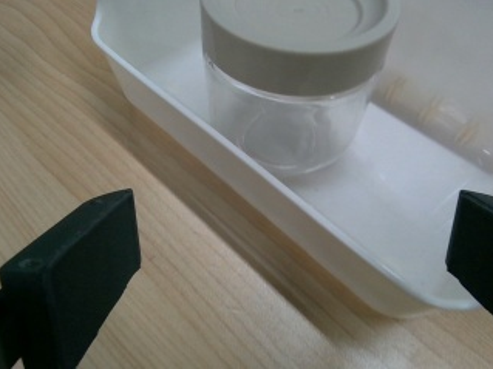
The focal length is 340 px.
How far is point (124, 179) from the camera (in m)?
0.188
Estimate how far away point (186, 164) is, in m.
0.196
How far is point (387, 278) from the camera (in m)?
0.114
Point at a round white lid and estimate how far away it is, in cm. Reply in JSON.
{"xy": [297, 47], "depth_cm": 11.2}
